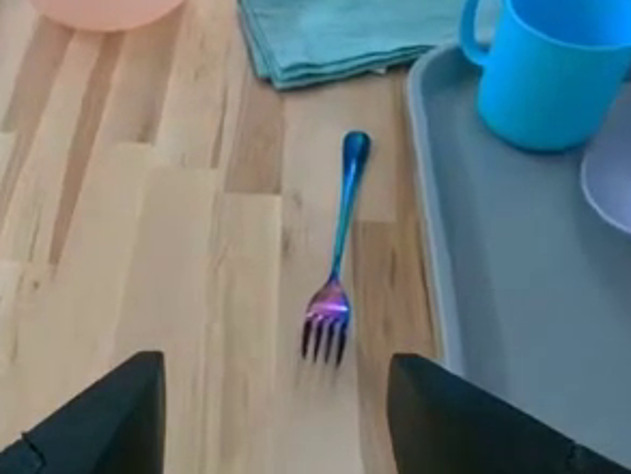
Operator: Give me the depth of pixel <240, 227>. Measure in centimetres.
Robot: About 44.3 centimetres.
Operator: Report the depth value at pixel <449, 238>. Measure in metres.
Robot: About 0.446 metres.
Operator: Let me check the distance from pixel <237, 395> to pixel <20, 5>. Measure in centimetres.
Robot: About 42.2 centimetres.
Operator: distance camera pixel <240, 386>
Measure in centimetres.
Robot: About 36.9 centimetres.
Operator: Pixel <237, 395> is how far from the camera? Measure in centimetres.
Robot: About 36.5 centimetres.
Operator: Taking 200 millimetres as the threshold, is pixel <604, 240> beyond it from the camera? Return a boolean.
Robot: True
